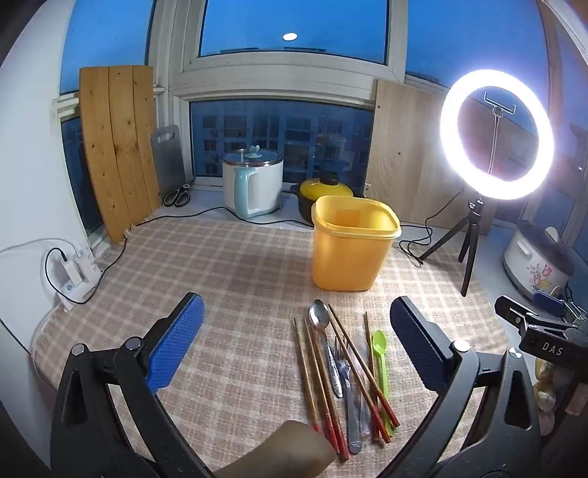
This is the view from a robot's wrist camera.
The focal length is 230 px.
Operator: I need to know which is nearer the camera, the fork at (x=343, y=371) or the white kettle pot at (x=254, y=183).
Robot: fork
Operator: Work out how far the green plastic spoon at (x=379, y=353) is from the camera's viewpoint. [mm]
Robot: 288
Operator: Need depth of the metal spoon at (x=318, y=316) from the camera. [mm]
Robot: 343
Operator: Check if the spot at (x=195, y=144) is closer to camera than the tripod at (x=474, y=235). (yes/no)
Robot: no
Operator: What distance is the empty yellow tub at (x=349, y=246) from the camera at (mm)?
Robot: 333
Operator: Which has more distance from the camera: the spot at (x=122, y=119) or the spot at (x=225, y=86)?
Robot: spot at (x=225, y=86)
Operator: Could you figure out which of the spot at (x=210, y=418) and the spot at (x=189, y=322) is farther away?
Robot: spot at (x=210, y=418)
